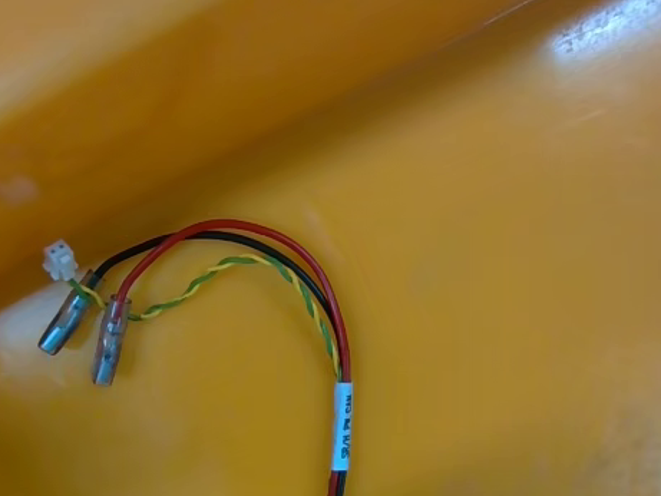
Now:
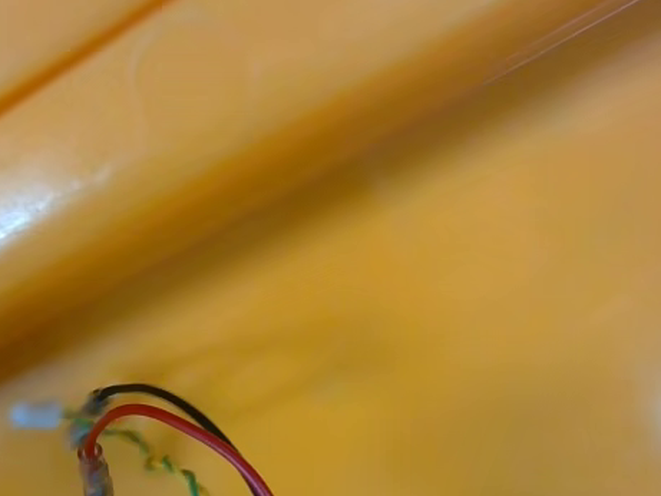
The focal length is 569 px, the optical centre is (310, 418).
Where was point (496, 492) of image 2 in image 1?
[579, 404]
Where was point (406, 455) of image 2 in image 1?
[491, 360]
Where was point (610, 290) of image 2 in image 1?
out of view
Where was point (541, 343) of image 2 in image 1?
[632, 243]
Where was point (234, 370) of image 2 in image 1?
[325, 261]
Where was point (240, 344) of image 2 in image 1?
[333, 233]
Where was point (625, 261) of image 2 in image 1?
out of view
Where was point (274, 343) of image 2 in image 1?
[368, 233]
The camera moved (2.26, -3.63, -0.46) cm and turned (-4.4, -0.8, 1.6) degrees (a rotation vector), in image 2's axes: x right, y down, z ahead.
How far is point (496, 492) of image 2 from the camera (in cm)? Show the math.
Match in image 1: (579, 404)
Lens distortion: small
Without the rotation = (579, 404) rotated by (4.4, 0.8, -1.6) degrees = (589, 352)
Parallax in y = 352 - 492 = -140 px
Pixels from centre = 352 - 418 = -66 px
Depth = (focal length × move down - pixels from centre × move ahead) / parallax = (569 × (-3.63) - (-66) × (-0.46)) / (-140) = (-2065.47 - 30.36) / (-140) = -2095.83 / (-140) = 15.0 cm
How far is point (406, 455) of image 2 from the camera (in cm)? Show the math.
Match in image 1: (491, 360)
Lens distortion: small
Without the rotation = (491, 360) rotated by (4.4, 0.8, -1.6) degrees = (500, 310)
Parallax in y = 310 - 455 = -145 px
Pixels from centre = 310 - 418 = -108 px
Depth = (focal length × move down - pixels from centre × move ahead) / parallax = (569 × (-3.63) - (-108) × (-0.46)) / (-145) = (-2065.47 - 49.68) / (-145) = -2115.15 / (-145) = 14.6 cm
